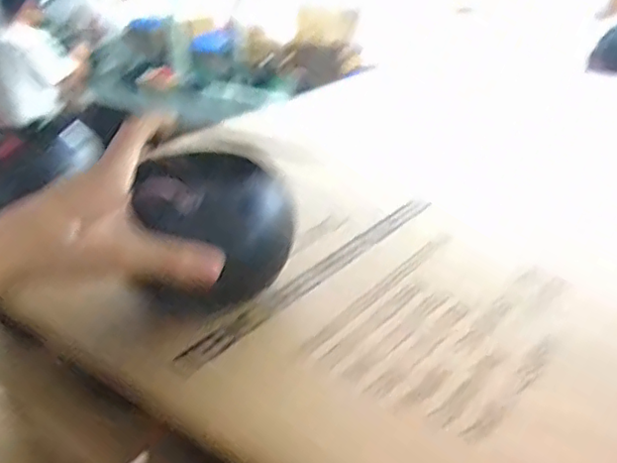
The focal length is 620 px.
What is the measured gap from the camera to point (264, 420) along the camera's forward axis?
34.4 cm

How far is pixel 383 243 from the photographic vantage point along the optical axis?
1.651 feet

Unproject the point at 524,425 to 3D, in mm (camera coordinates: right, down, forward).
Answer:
(111, 99, 319)

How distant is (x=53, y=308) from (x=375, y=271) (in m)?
0.22

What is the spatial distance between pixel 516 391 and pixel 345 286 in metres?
0.15

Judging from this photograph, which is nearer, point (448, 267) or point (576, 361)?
point (576, 361)

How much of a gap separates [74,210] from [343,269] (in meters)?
0.20

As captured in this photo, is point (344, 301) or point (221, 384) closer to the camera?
point (221, 384)

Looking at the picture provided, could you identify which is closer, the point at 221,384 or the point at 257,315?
the point at 221,384

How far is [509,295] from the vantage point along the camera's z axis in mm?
425

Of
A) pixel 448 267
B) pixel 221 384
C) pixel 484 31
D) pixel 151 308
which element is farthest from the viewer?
pixel 484 31

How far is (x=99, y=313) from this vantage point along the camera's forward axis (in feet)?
1.29

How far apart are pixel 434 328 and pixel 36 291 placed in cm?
24.4

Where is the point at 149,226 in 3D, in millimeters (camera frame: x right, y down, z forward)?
(-98, -3, 382)

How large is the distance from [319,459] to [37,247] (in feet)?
0.64

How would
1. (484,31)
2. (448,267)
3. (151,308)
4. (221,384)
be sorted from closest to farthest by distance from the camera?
(221,384)
(151,308)
(448,267)
(484,31)

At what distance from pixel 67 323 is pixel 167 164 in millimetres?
117

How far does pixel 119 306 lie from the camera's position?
40.1cm

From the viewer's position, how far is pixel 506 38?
2.17m

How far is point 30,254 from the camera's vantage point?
0.35 meters

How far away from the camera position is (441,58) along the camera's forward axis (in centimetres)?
227.3

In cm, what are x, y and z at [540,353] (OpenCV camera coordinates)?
(13.8, 7.3, 37.1)

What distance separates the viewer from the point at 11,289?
34.9 cm
